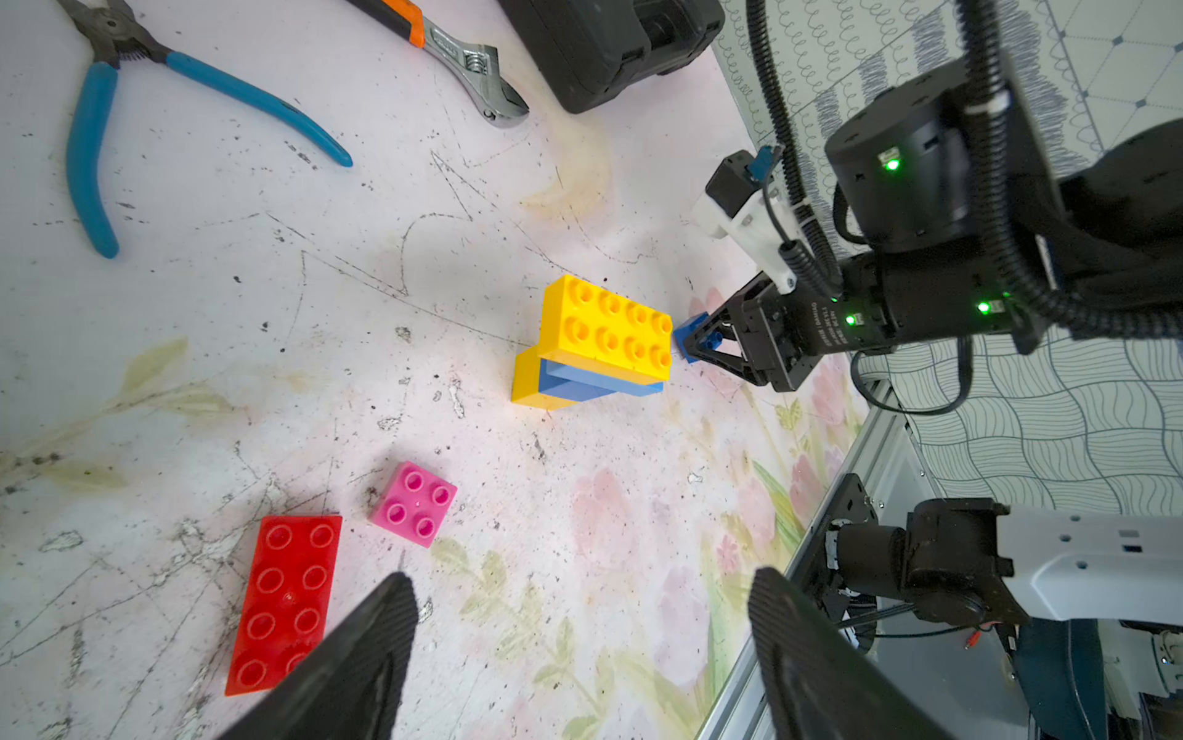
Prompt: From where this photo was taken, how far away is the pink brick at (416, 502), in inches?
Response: 8.5

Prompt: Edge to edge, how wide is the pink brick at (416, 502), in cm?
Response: 3.3

